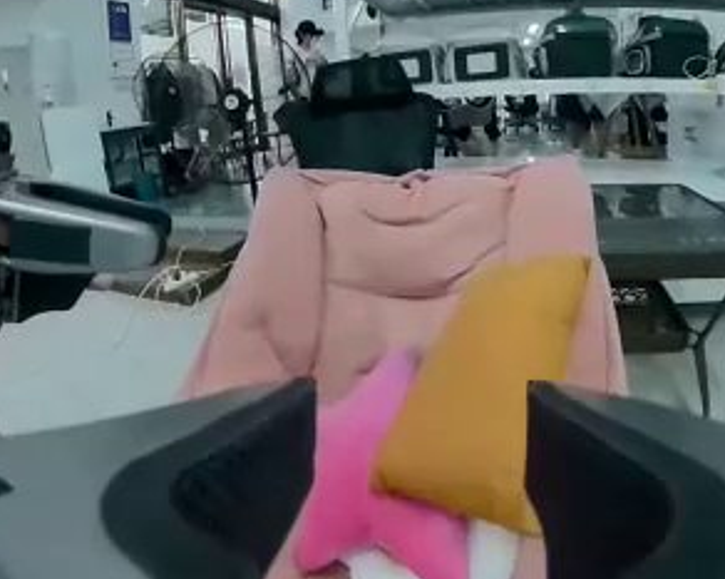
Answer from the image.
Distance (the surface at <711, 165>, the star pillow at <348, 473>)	1.816 m
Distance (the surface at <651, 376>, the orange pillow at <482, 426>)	1.247 m
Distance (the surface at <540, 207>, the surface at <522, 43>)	1.103 m
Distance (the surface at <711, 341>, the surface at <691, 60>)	1.167 m
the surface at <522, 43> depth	1.211 m
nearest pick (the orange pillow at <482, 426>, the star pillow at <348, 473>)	The orange pillow
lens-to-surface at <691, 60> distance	0.920 m
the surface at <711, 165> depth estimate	1.153 m
